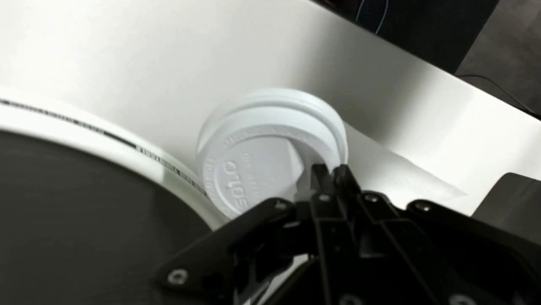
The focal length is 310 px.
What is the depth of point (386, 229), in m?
0.100
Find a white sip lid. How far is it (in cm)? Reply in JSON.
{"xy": [271, 134], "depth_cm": 13.9}
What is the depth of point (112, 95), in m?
0.200
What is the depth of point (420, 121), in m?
0.324
